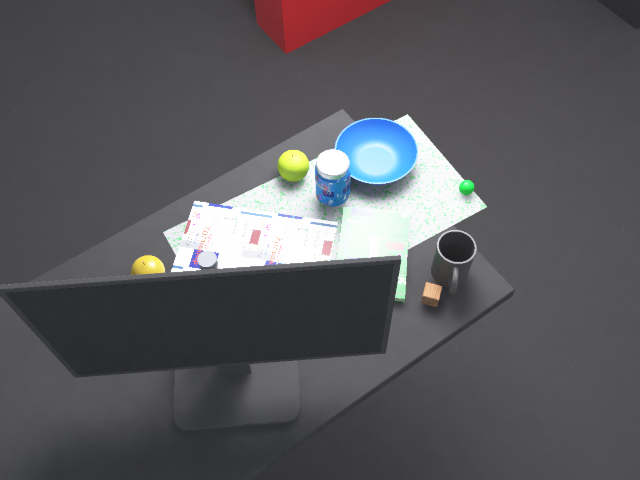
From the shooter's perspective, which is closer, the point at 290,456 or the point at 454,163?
the point at 290,456

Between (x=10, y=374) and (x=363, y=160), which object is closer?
(x=10, y=374)

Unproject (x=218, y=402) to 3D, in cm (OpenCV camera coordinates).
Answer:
(-17.5, 28.0, 121.4)

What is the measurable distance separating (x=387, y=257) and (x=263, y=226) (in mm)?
540

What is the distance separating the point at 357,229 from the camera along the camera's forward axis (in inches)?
54.40

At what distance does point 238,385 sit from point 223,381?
0.028m

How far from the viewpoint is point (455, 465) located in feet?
6.407

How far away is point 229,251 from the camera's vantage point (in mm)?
1379

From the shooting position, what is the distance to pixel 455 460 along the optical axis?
196.0cm

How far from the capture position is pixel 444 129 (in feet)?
8.418

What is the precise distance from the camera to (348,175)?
4.467 ft

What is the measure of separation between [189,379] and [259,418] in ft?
0.472

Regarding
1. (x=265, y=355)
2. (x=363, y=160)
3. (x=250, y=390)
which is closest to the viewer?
(x=265, y=355)

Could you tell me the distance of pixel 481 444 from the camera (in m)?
1.981

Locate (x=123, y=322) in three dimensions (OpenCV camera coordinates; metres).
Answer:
(-0.279, 0.117, 1.001)

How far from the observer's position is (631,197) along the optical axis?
240.0cm

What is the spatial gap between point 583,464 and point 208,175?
1.500m

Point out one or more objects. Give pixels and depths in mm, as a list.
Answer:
- cube (431,294): 1290 mm
- bowl (378,150): 1496 mm
